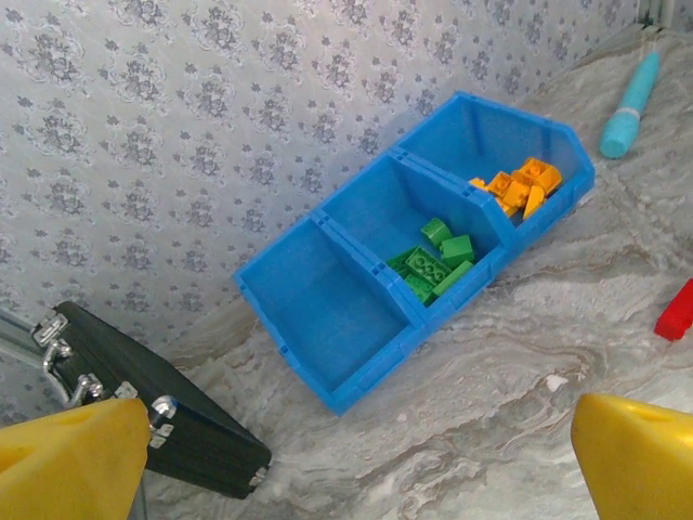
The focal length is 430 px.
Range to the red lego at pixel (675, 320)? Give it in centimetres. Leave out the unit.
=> 43.3
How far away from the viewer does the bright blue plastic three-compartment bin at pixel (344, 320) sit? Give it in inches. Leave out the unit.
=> 24.7
